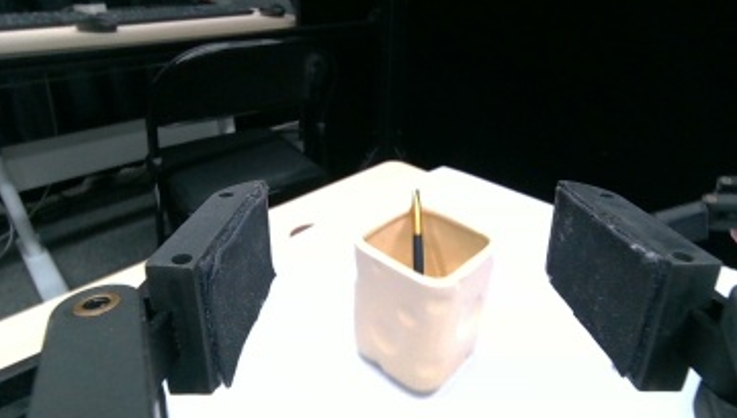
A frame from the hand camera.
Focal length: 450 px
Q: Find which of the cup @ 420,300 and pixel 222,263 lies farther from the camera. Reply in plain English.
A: The cup @ 420,300 is farther.
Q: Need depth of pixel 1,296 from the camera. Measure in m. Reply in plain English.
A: Roughly 1.40 metres.
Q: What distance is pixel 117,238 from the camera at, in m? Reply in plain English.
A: The depth is 1.66 metres.
